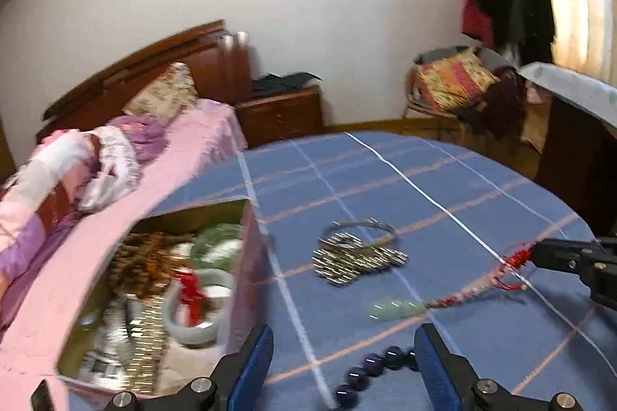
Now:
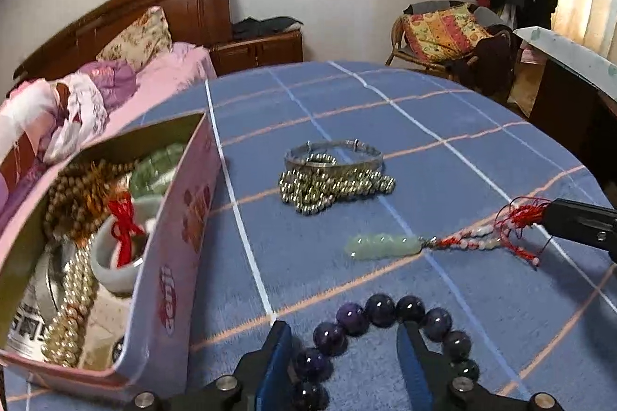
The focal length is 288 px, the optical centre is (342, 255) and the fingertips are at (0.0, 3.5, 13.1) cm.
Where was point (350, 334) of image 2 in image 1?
[372, 375]
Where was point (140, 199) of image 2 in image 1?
[201, 270]
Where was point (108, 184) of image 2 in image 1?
[165, 251]
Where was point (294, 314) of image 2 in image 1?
[332, 361]
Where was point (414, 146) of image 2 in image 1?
[424, 219]
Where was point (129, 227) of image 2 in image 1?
[194, 293]
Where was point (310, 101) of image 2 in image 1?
[335, 179]
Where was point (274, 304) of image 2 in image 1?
[317, 355]
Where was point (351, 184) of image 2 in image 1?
[372, 260]
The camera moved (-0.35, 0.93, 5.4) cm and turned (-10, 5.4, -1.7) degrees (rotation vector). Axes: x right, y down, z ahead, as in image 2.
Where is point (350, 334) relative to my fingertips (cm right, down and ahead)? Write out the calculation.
Match in image 1: (372, 375)
Lens distortion: too large to triangulate
Estimated depth ≈ 13.0 cm
Right of the camera = (x − centre x) × depth ÷ focal length = (350 − 342) × 13.0 ÷ 288 = 0.4 cm
Down from the camera = (y − centre y) × depth ÷ focal length = (334 − 255) × 13.0 ÷ 288 = 3.6 cm
Offset = (right, down, depth) − fingertips = (0.4, 3.6, 13.0) − (0.0, 3.5, 13.1) = (0.4, 0.1, -0.1) cm
Between the fingers? yes
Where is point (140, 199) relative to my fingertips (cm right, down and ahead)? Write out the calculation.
Match in image 1: (201, 270)
Lens distortion: too large to triangulate
Estimated depth ≈ 16.1 cm
Right of the camera ≈ -14.0 cm
Down from the camera ≈ -3.9 cm
Offset = (right, down, depth) − fingertips = (-14.0, -3.9, 16.1) − (0.0, 3.5, 13.1) = (-14.0, -7.4, 3.0) cm
Between the fingers? no
